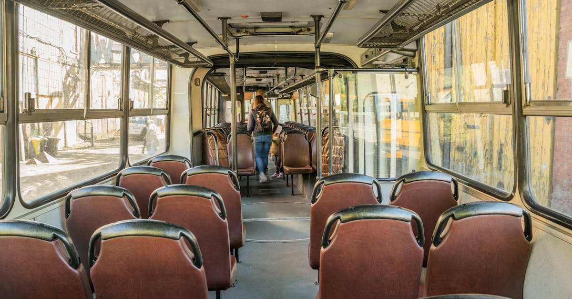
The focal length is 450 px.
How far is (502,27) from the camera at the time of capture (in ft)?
11.4

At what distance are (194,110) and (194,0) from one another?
3832mm

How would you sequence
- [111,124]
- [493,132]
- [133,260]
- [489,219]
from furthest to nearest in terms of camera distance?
[111,124]
[493,132]
[489,219]
[133,260]

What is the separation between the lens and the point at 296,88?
12289mm

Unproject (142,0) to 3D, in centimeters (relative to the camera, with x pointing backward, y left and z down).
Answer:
(-450, 144, -149)

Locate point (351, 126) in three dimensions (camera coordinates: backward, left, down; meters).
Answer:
(-5.60, -0.82, -0.29)

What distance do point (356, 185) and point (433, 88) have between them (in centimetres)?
245

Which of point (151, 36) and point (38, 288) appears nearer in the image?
point (38, 288)

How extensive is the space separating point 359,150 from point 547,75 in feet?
9.35

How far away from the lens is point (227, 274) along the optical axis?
2938 mm

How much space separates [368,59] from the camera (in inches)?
270

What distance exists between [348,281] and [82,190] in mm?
1800

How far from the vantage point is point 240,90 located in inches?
761

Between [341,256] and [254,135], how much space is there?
677cm

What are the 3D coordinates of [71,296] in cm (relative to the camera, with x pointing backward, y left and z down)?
(-190, 91, 62)

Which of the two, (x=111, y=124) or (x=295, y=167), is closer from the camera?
(x=111, y=124)

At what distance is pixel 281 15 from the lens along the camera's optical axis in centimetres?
540

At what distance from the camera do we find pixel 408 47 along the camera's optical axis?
5.41 m

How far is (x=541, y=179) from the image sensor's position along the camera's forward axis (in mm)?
3070

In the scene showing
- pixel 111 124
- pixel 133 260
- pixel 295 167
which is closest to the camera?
pixel 133 260

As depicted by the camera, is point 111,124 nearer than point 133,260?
No

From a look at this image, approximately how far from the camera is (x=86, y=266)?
3076 millimetres

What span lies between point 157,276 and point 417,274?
119cm
